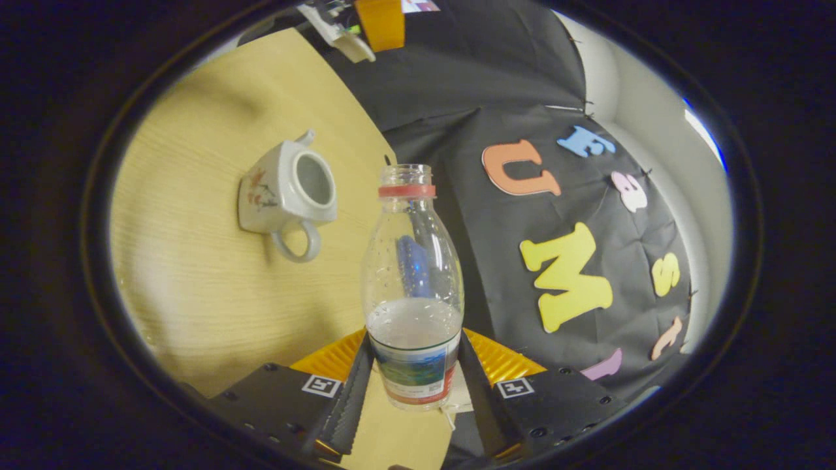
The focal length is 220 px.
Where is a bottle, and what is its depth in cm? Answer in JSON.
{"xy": [410, 291], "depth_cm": 9.8}
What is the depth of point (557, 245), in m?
0.625
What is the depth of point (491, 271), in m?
0.672
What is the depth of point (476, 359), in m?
0.099
